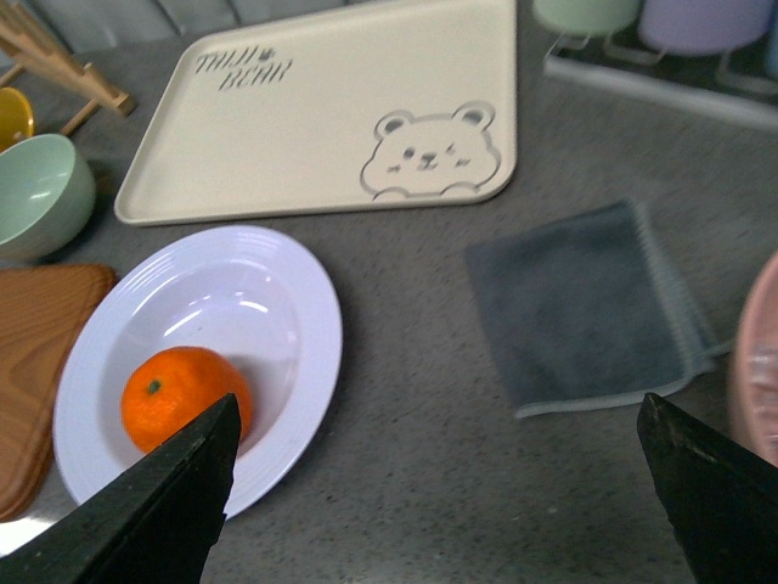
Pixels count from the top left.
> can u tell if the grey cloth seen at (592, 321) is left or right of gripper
Right.
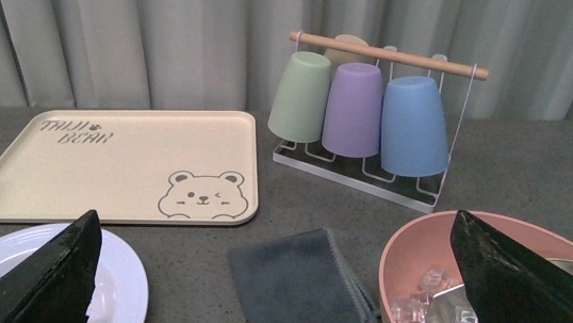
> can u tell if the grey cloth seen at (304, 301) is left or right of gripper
Right.
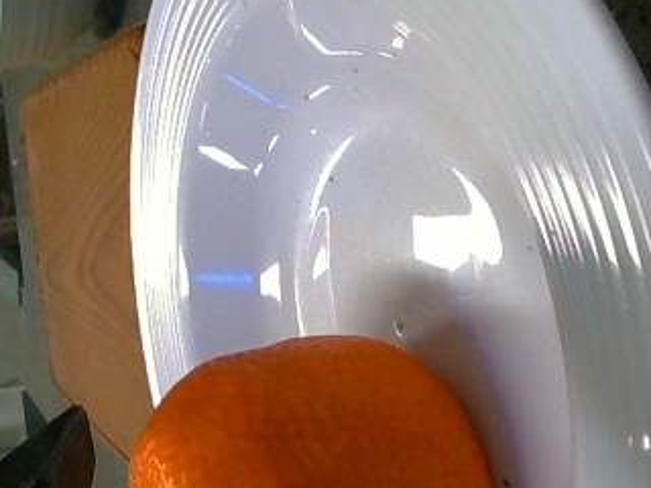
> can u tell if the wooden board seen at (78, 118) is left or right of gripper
Left.
